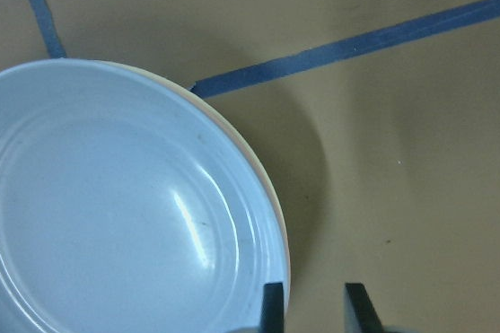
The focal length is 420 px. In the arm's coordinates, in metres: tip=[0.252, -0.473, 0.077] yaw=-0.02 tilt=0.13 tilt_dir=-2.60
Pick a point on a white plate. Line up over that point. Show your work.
White plate: pixel (140, 239)
Where the gripper would land: (319, 234)
Offset right in the image: about -0.102 m
Offset up in the image: about -0.001 m
Image right, in the arm's axes = (cos(yaw), sin(yaw)) = (cos(-0.02), sin(-0.02)) = (1.000, -0.020)
Image up, in the arm's axes = (-sin(yaw), cos(yaw)) = (0.020, 1.000)
Move = offset right * image right + offset up * image up = -0.102 * (1.000, -0.020) + (-0.001) * (0.020, 1.000) = (-0.102, 0.001) m
New position = tip + move = (0.252, -0.473) + (-0.102, 0.001) = (0.150, -0.472) m
Length of the move = sqrt((-0.102)^2 + 0.001^2) = 0.102 m
Lined up before the move (within 0.02 m)? 0.102 >= 0.02, so no
